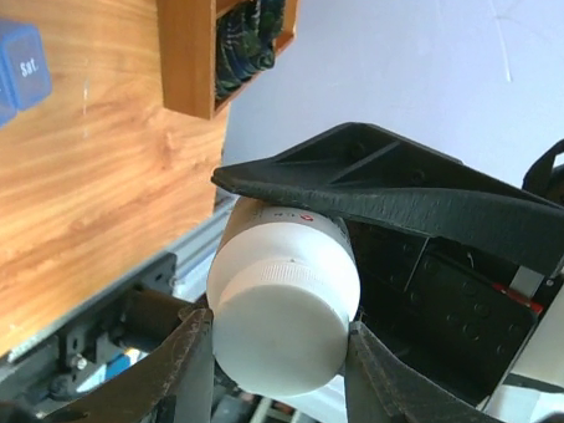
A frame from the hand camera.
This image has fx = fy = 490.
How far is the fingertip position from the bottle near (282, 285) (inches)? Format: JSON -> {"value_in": 1.0}
